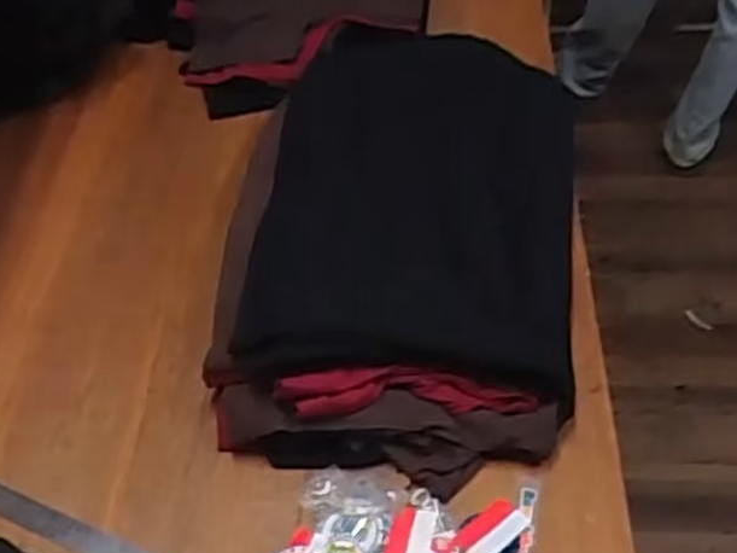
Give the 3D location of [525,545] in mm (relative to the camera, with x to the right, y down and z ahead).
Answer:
(143, 244, 810)

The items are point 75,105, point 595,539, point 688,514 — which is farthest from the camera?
point 688,514

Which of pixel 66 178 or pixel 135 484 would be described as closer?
pixel 135 484

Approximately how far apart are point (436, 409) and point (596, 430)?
163 millimetres

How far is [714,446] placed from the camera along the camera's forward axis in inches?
70.25

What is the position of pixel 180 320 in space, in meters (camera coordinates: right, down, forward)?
(-0.205, 0.050, 1.010)

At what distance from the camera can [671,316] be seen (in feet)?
6.625

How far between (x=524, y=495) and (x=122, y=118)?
72.1 cm

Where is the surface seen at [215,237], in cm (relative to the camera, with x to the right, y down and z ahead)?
(-17.8, -4.4, 108.6)

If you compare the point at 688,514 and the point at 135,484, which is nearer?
the point at 135,484

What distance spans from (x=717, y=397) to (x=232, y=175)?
46.90 inches

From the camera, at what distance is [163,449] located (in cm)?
89.9

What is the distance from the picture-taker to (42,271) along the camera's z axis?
103.9cm

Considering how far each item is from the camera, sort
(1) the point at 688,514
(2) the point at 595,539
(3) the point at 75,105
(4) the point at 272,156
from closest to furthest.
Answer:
(2) the point at 595,539, (4) the point at 272,156, (3) the point at 75,105, (1) the point at 688,514

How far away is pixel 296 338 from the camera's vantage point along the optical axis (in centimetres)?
86.3

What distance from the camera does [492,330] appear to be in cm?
89.0

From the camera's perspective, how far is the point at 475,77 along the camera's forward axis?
4.036 ft

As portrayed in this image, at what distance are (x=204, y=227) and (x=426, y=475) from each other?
44.5cm

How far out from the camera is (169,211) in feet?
3.716

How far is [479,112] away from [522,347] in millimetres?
462

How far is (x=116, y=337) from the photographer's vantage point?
0.991m

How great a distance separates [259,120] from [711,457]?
1129 millimetres

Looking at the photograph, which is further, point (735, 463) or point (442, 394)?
point (735, 463)
